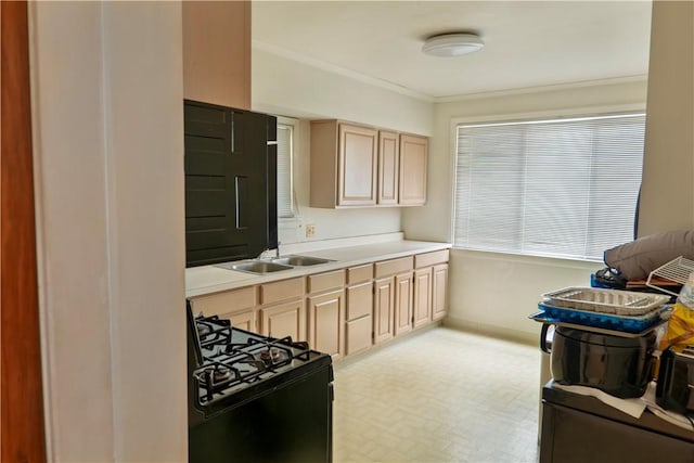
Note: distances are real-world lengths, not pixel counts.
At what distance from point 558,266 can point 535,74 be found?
1736 mm

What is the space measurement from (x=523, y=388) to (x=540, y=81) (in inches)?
103

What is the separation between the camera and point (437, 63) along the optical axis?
3633 millimetres

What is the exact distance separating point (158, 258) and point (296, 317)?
278 cm

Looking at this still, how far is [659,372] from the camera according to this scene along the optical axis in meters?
1.11

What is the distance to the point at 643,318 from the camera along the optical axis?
113cm

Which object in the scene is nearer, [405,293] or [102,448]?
[102,448]

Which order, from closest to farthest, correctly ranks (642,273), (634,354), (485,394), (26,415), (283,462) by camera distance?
(26,415), (634,354), (283,462), (642,273), (485,394)

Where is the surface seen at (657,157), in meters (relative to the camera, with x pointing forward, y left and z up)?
(2.02, -1.33, 0.32)

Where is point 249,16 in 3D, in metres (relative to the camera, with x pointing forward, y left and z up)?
(1.32, 0.27, 0.60)

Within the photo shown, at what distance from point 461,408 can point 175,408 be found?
114 inches

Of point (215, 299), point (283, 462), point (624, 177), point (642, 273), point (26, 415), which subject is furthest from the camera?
point (624, 177)

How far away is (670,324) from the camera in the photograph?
117 cm

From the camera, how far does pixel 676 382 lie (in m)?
1.08

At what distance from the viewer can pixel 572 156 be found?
4.31 meters

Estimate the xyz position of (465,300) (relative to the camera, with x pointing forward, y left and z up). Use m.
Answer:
(4.96, -1.24, -0.73)

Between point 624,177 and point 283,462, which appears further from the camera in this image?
point 624,177

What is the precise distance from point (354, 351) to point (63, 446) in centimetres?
345

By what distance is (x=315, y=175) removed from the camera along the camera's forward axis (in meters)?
4.10

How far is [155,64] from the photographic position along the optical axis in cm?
51

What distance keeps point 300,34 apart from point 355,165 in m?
1.37

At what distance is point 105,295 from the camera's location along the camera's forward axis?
49 centimetres
